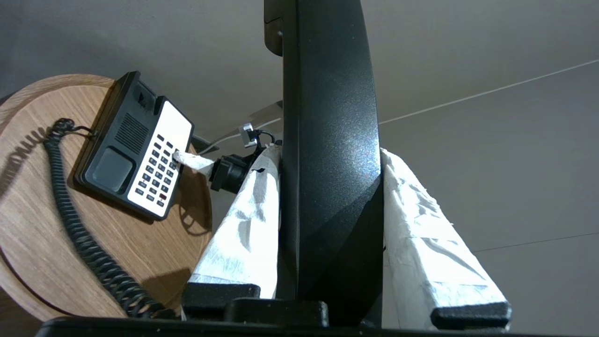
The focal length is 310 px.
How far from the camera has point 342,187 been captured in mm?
103

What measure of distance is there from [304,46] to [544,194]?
979 millimetres

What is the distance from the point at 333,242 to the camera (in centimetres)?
9.8

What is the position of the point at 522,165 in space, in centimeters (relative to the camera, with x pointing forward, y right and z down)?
(86.2, 63.5, -1.8)

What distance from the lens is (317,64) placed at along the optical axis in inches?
4.37

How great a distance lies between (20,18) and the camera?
476 mm

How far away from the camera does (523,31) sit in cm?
71.0

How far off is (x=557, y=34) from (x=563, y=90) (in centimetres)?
22.4

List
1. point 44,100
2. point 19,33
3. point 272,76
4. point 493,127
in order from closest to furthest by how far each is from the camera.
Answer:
point 44,100 < point 19,33 < point 272,76 < point 493,127

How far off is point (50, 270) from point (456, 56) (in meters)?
0.908

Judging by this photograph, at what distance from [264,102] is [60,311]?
2.145 feet

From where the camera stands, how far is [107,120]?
1.465 feet

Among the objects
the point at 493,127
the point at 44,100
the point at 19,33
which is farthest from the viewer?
the point at 493,127

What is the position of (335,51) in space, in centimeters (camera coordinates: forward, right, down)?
(11.4, 1.3, -4.5)

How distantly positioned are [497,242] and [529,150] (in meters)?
0.282

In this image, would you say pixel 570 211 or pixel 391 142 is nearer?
pixel 570 211

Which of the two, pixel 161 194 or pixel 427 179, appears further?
pixel 427 179

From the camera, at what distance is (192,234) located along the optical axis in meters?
0.616

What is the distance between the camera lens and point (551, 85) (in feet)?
2.938

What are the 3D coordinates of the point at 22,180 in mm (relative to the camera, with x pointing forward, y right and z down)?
(356, -329, 11)

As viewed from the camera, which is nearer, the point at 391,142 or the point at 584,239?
the point at 584,239

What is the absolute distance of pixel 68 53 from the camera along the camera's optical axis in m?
0.559

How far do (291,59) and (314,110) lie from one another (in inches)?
0.87
